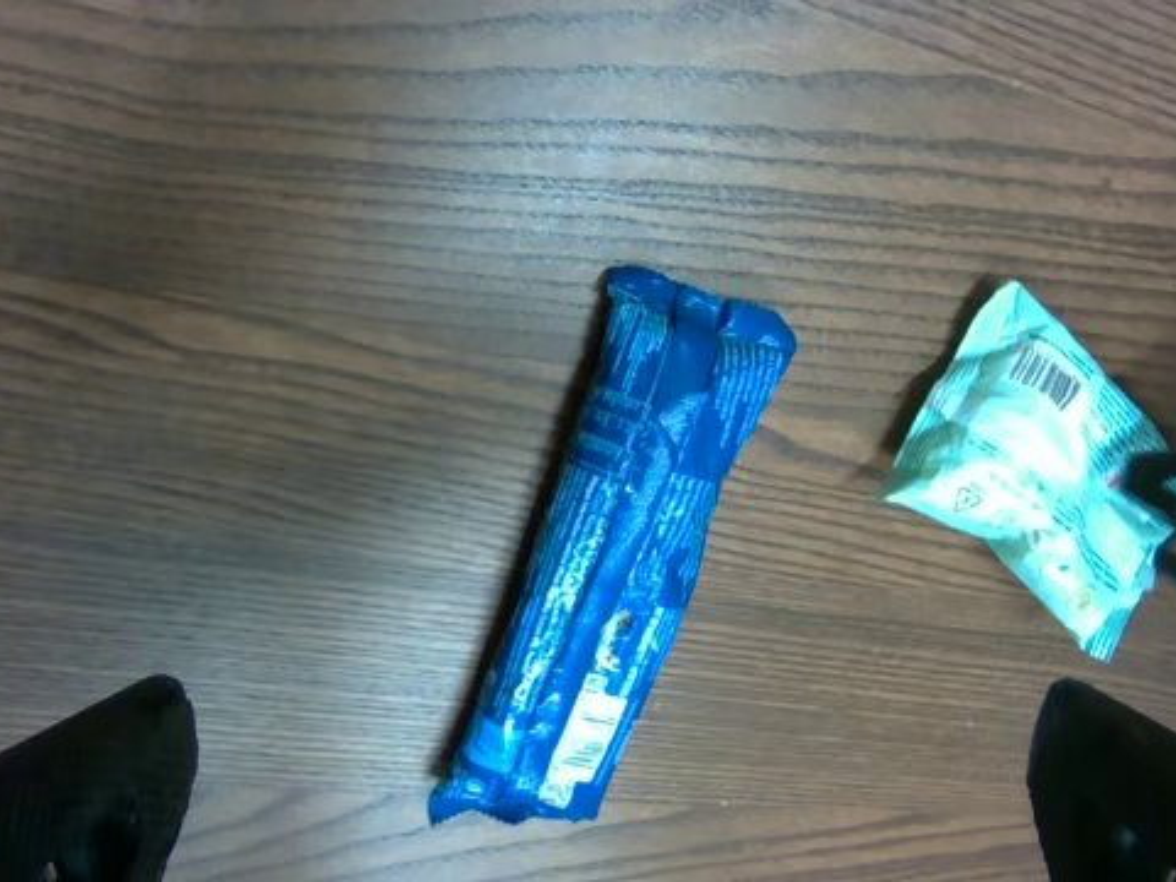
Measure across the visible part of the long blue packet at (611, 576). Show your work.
True span: about 18.4 cm
Edges: (529, 816), (708, 295)
Span in pixels = sqrt((708 - 529)^2 + (816 - 295)^2) = 551 px
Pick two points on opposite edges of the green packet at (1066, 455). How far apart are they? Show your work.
True span: about 7.2 cm
Edges: (995, 549), (1119, 387)
Span in pixels = sqrt((1119 - 995)^2 + (549 - 387)^2) = 204 px
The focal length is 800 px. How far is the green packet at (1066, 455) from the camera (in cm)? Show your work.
Distance from the camera = focal length * true span / span in pixels = 800 * 7.2 / 204 = 28.2 cm
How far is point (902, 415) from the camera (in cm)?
28.4
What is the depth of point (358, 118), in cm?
21.8
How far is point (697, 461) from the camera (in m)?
0.241
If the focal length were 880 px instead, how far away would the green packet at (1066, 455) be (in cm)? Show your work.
Distance from the camera = focal length * true span / span in pixels = 880 * 7.2 / 204 = 31.1 cm
